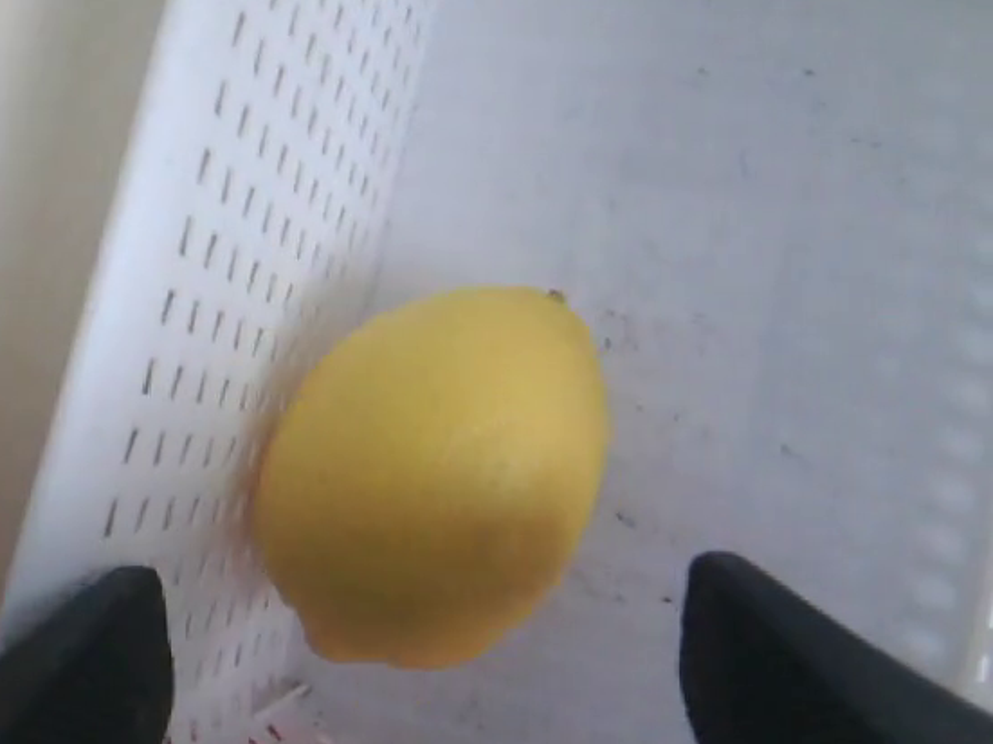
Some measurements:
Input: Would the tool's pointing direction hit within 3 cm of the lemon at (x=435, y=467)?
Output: yes
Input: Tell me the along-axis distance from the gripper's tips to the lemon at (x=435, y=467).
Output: 19 mm from the fingertips.
